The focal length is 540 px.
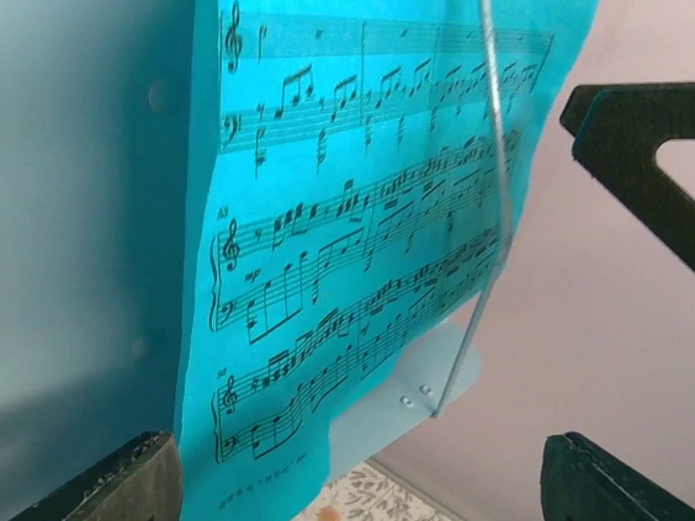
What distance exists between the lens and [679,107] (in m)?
0.100

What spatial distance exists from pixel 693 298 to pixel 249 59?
0.560 meters

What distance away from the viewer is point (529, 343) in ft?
2.038

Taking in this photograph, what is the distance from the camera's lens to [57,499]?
6.6 centimetres

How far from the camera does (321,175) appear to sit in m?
0.120

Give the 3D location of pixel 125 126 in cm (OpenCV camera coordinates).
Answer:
(-4.2, -2.5, 10.1)

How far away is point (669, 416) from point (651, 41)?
1.267 feet

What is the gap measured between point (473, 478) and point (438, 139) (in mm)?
673

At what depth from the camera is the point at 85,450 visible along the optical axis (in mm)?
126

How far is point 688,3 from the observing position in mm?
441

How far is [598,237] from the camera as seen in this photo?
21.47 inches

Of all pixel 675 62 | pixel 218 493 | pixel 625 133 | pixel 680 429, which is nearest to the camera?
pixel 625 133

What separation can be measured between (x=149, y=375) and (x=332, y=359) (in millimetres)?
51

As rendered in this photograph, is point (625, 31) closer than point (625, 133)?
No

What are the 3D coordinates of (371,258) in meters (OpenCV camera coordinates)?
(0.007, -0.001, 0.152)

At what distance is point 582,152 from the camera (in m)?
0.110

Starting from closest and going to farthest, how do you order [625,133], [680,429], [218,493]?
[625,133] → [218,493] → [680,429]

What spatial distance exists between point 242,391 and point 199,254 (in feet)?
0.138

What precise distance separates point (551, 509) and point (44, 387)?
10.3 centimetres

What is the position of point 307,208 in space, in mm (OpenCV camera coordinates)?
(-9, -12, 121)

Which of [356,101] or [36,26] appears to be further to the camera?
[356,101]

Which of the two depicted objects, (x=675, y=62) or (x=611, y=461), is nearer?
(x=611, y=461)

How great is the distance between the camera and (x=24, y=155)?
0.091 meters
